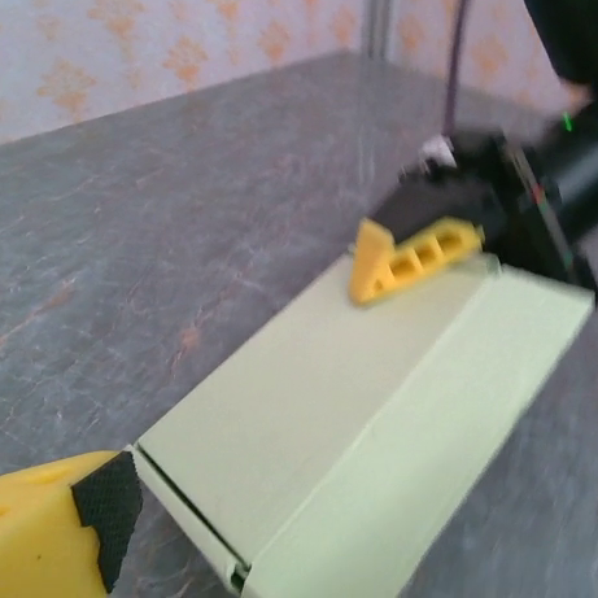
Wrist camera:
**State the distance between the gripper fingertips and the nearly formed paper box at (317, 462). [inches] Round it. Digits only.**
3

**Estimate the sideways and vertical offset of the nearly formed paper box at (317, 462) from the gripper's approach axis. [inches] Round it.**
1 to the left, 2 down

